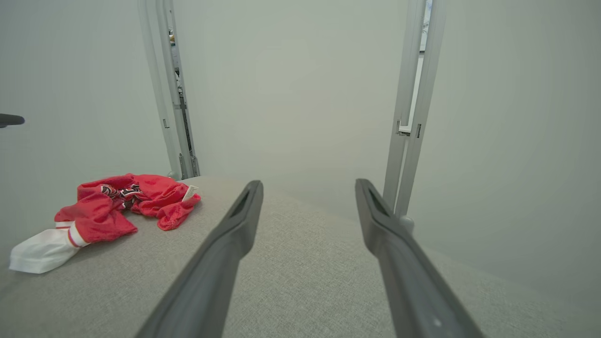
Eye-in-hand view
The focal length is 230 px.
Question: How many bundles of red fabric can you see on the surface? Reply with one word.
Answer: One

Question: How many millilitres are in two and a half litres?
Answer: There are 2,500 millilitres in two and a half litres.

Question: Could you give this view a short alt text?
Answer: Crumpled red and white fabric beside an open gripper

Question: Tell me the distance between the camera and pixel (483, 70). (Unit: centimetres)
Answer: It's roughly 46.9 cm from the lens.

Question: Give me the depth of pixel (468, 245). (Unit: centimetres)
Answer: 58.3 cm from the camera.

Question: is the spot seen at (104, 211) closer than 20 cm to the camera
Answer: Nope

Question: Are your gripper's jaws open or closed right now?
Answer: My gripper is open, with a clear gap between its two fingers.

